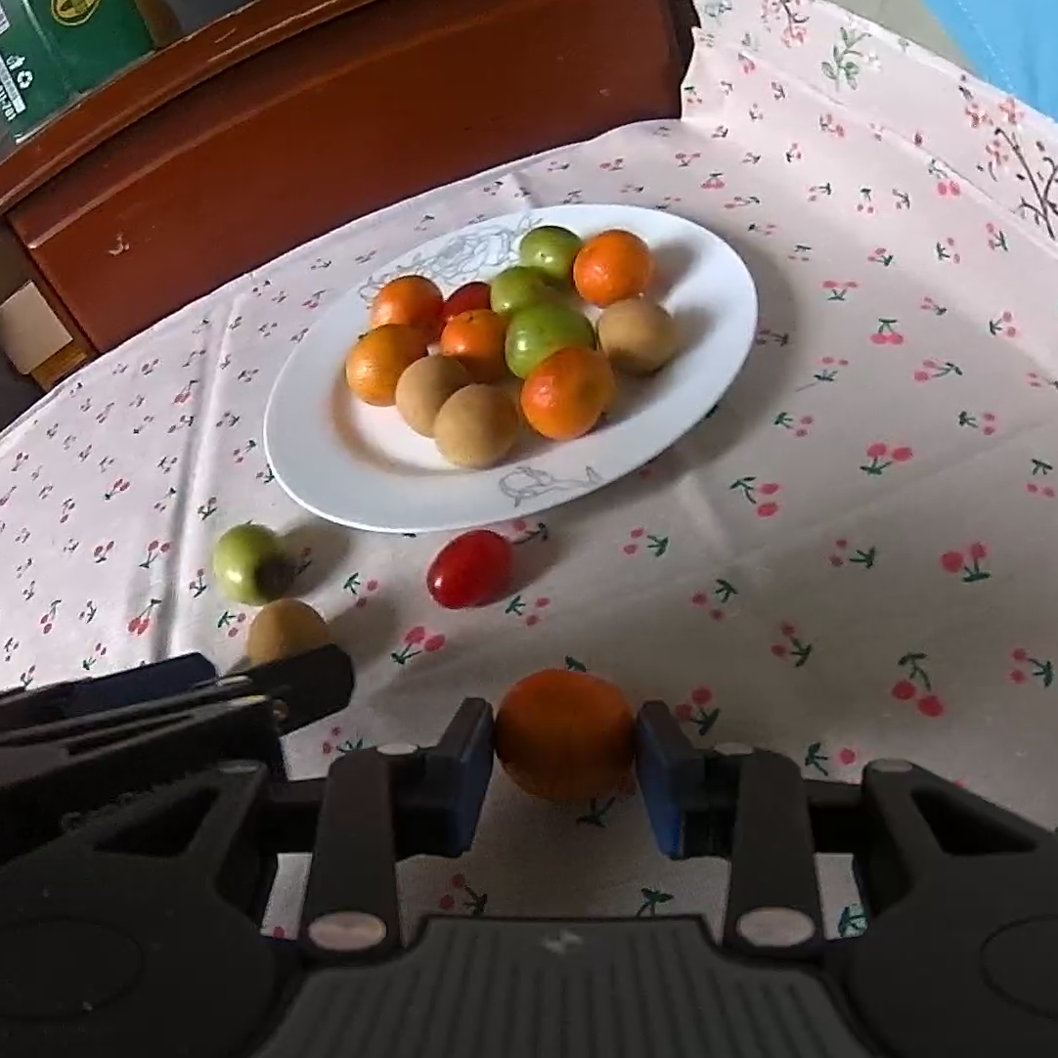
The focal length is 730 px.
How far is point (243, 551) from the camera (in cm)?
23.1
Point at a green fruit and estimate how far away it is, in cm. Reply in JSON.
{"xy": [546, 328], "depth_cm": 24.7}
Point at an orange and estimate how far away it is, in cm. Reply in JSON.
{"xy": [561, 728], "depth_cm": 13.5}
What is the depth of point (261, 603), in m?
0.235
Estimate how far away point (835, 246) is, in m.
0.289
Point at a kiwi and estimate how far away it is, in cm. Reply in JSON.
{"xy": [474, 424], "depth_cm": 23.5}
